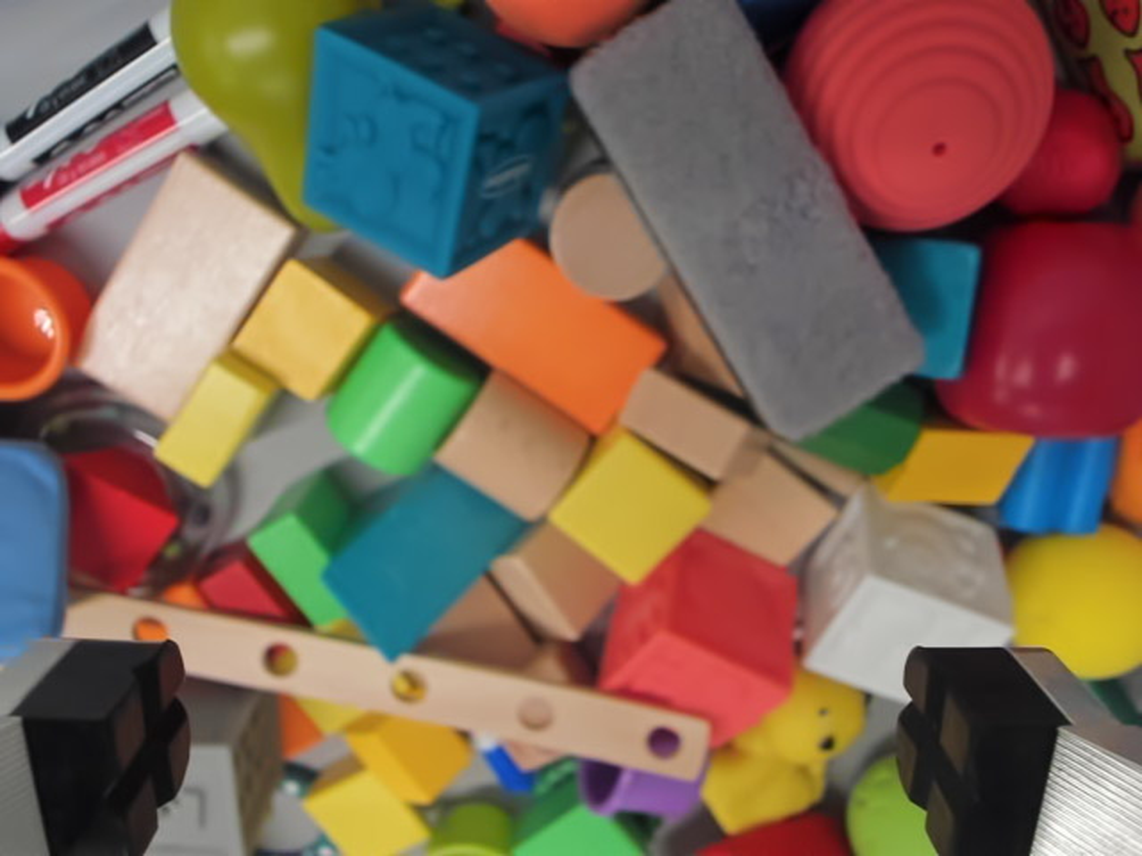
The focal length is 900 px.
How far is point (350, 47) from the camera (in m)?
0.249
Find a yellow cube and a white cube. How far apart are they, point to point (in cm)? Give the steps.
Yellow cube: at (632, 507), depth ≈ 33.2 cm
White cube: at (905, 575), depth ≈ 31.9 cm
Difference in the image plane ≈ 9.8 cm
Depth difference = 33.2 - 31.9 = 1.3 cm
Straight-line distance = √(difference in the image plane² + depth difference²) = √(9.8² + 1.3²) = 9.9 cm
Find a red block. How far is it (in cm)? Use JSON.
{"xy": [700, 642], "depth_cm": 32.0}
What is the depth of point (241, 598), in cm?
34.8
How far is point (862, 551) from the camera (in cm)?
32.8
